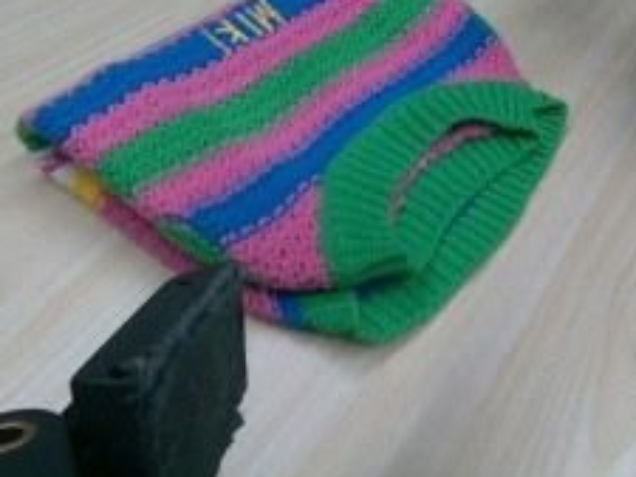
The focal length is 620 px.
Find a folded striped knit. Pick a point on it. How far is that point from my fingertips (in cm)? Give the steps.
Where the fingertips would meet: at (448, 303), depth ≈ 11.4 cm
Folded striped knit: at (292, 122), depth ≈ 21.0 cm
Ahead = object depth - fingertip depth = 21.0 - 11.4 = 9.6 cm
Right of the fingertips ≈ -4.5 cm
Down from the fingertips ≈ -5.6 cm
Straight-line distance = sqrt(ahead^2 + right^2 + down^2) = sqrt(9.6^2 + (-4.5)^2 + (-5.6)^2) = 12.0 cm
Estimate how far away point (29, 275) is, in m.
0.179
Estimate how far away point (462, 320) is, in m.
0.192
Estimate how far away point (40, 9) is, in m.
0.254
